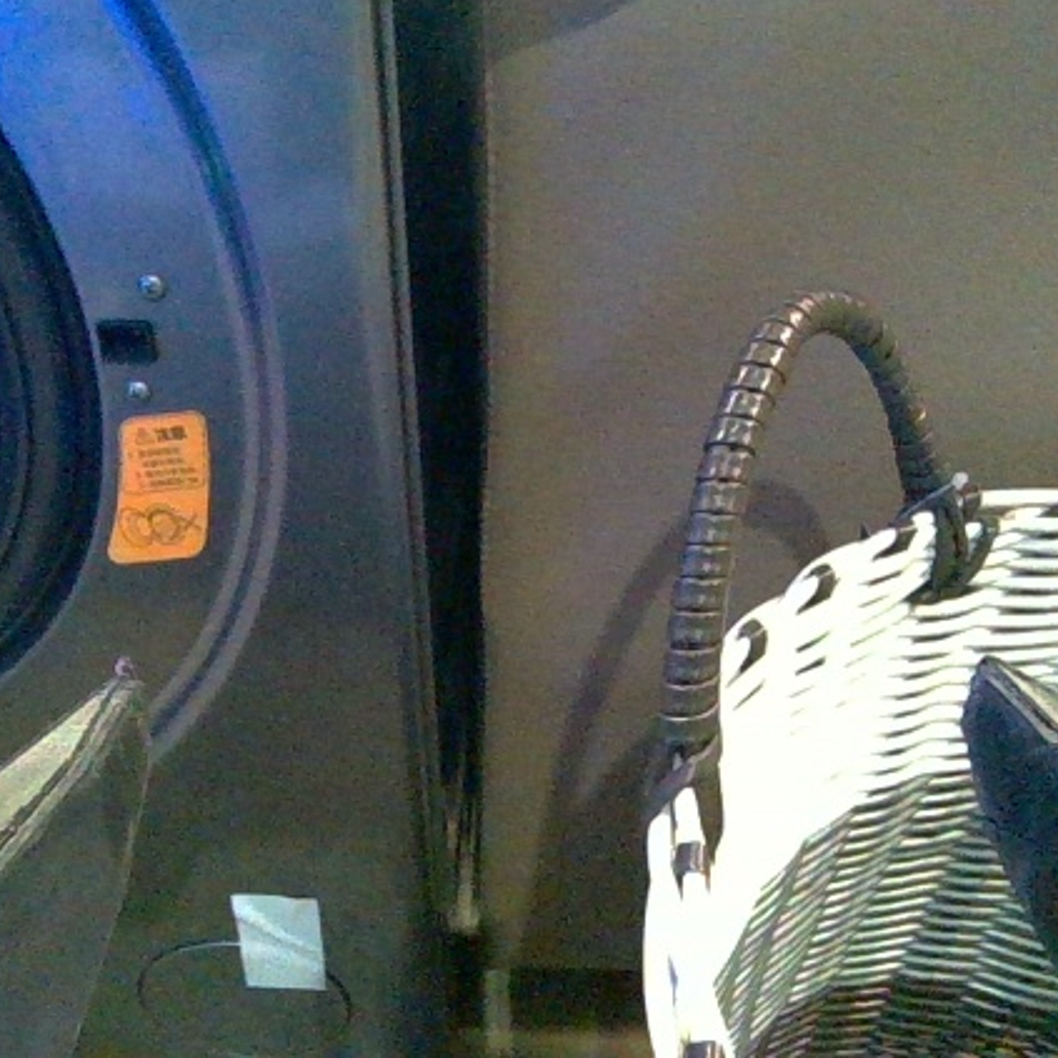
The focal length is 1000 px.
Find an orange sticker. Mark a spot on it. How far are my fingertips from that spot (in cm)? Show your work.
Where the fingertips would meet: at (529, 693), depth ≈ 10.0 cm
Orange sticker: at (163, 493), depth ≈ 34.9 cm
Ahead = object depth - fingertip depth = 34.9 - 10.0 = 24.9 cm
Right of the fingertips ≈ -10.8 cm
Down from the fingertips ≈ -1.4 cm
Distance = √(ahead² + right² + down²) = √(24.9² + (-10.8)² + (-1.4)²) = 27.2 cm
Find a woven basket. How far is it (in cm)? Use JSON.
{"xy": [831, 909], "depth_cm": 38.4}
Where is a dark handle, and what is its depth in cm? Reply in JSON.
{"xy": [691, 696], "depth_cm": 20.7}
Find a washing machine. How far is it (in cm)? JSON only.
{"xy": [31, 288], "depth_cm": 31.7}
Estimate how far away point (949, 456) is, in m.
0.344
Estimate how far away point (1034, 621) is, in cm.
31.9
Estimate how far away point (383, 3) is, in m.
0.267
